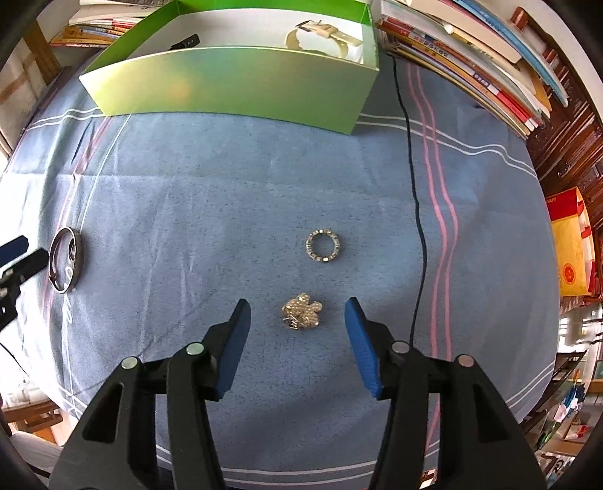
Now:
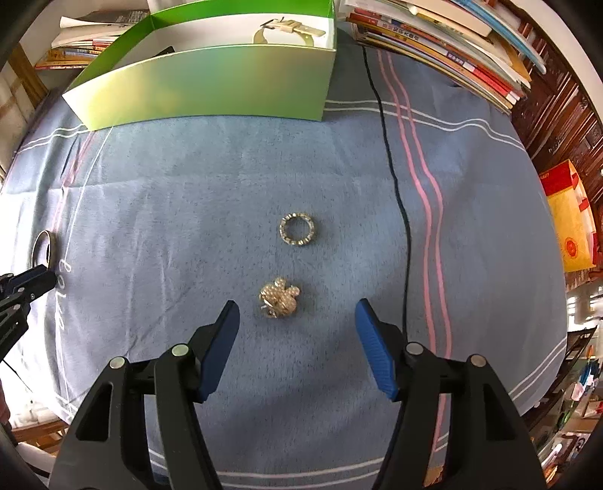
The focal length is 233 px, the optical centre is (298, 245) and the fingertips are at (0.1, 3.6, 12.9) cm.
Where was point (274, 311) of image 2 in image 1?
[296, 324]
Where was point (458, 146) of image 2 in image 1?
[477, 172]
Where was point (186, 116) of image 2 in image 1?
[212, 112]
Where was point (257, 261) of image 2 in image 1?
[281, 274]
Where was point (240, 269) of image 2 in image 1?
[264, 280]
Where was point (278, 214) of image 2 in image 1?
[305, 229]
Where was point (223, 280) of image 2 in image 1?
[247, 290]
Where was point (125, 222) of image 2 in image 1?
[143, 220]
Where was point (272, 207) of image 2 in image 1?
[299, 221]
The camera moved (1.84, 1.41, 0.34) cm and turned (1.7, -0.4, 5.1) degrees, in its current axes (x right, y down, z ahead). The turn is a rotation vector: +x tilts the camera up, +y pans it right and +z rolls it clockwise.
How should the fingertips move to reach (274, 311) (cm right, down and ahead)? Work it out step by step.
In image 1: (296, 324)
Lens distortion: small
Without the rotation = (296, 324) rotated by (-1.7, 0.4, -5.1) degrees = (305, 332)
Disparity in x = 305 − 274 = 31 px
Pixels from centre = 305 − 298 = 7 px
Depth = (focal length × move right − pixels from centre × move ahead) / disparity = (233 × 1.84 − 7 × 0.34) / 31 = (428.72 − 2.38) / 31 = 426.34 / 31 = 13.8 cm
Right of the camera ≈ -1.5 cm
Down from the camera ≈ 4.1 cm
From the fingertips = (right, down, depth) − fingertips = (-1.5, 4.1, 13.8) − (0.1, 3.6, 12.9) = (-1.6, 0.5, 0.9) cm
Is that point where the fingertips would close? maybe
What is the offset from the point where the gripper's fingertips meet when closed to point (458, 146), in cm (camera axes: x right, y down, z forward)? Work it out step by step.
In image 1: (477, 172)
Lens distortion: too large to triangulate
Depth ≈ 18.3 cm
Right of the camera ≈ 16.7 cm
Down from the camera ≈ -10.3 cm
From the fingertips = (right, down, depth) − fingertips = (16.7, -10.3, 18.3) − (0.1, 3.6, 12.9) = (16.6, -13.9, 5.4) cm
Is that point where the fingertips would close? no
